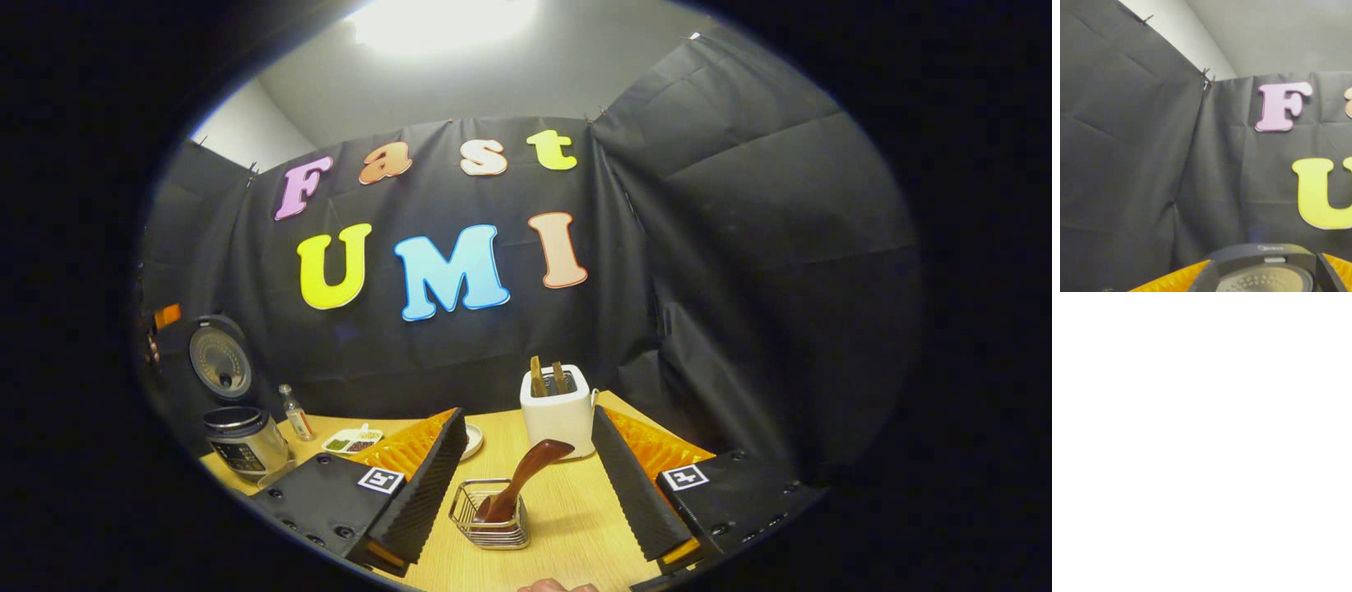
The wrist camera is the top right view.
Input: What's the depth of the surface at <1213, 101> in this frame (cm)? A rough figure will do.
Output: 129 cm, roughly.
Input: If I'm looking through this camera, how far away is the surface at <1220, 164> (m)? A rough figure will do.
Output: Maybe 0.99 m.
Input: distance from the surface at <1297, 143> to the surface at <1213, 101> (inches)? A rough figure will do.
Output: Roughly 25 in in a straight line.
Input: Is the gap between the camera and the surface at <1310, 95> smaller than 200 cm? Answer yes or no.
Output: Yes
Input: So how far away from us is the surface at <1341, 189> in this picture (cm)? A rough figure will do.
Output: It's roughly 67 cm from the lens.
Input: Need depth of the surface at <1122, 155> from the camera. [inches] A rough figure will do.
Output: 32 in or so.
